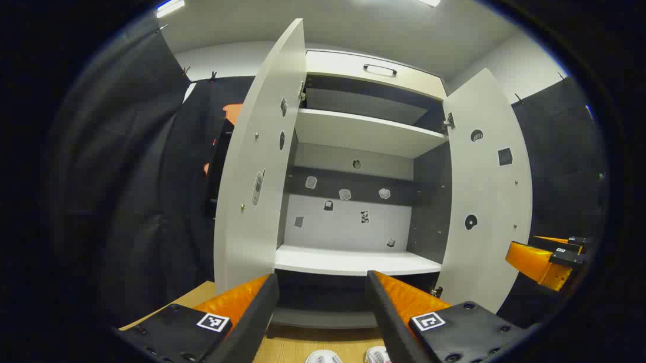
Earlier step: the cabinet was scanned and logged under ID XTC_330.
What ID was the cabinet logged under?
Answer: XTC_330
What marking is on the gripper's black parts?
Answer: Each has a square black-and-white marker that looks like a QR-style tag.
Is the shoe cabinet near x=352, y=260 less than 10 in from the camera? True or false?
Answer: False
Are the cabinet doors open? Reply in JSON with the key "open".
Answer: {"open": true}
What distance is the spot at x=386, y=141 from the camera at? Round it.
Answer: 24 in
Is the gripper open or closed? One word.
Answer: Open
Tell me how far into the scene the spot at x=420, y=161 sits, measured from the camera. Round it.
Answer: 26 in
